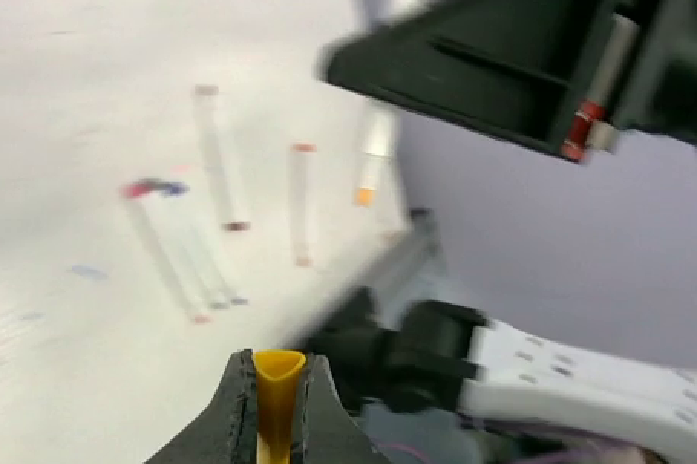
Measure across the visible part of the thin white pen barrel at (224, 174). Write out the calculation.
True span ≈ 11.1 cm
Opposite edges: (204, 86), (237, 228)
Span in the image = √((237 − 204)² + (228 − 86)²) = 146 px
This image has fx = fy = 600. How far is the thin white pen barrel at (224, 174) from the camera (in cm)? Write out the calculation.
Distance from the camera = focal length × true span ÷ span in the image = 600 × 11.1 ÷ 146 = 45.6 cm
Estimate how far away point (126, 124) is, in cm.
38.8
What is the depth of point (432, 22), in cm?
20.3
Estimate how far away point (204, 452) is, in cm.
8.7
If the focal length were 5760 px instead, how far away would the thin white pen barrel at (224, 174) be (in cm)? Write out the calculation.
Distance from the camera = focal length × true span ÷ span in the image = 5760 × 11.1 ÷ 146 = 437.9 cm
